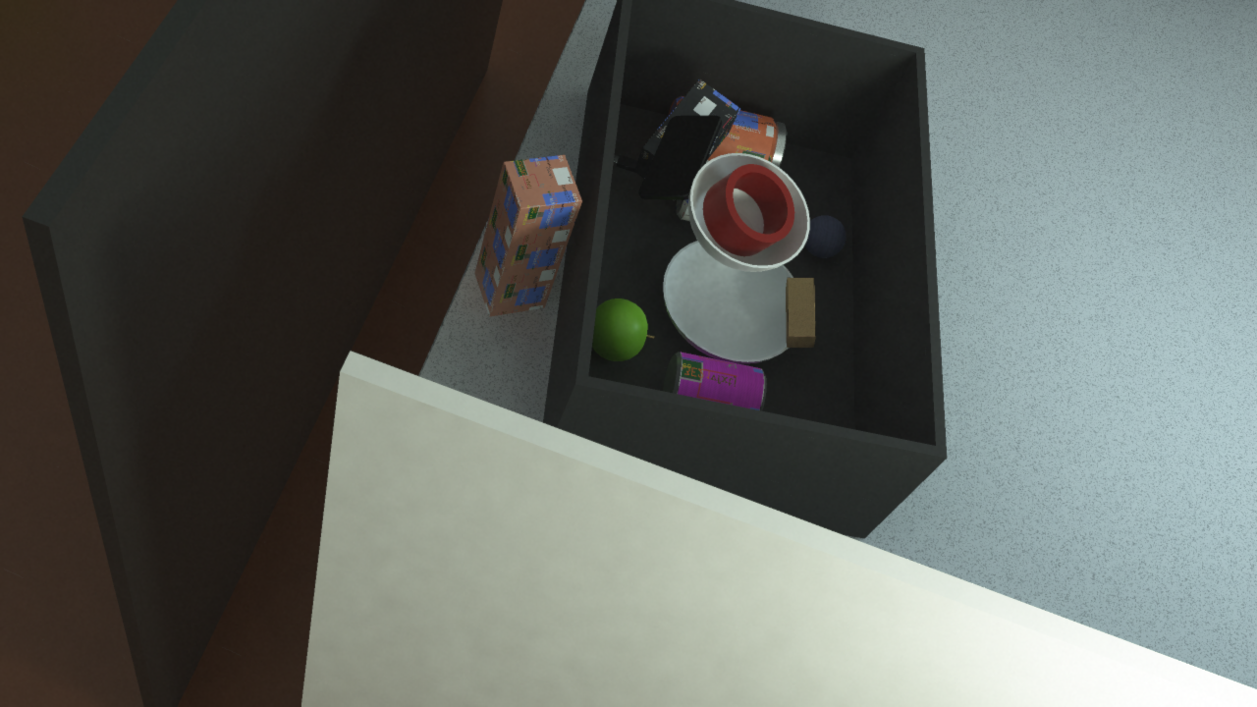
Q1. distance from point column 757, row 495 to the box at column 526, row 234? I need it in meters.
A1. 0.4

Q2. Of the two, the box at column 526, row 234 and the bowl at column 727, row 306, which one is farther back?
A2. bowl

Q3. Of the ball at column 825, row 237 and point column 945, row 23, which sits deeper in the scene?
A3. point column 945, row 23

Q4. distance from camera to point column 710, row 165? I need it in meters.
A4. 1.5

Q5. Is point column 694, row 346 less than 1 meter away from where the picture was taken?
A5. No.

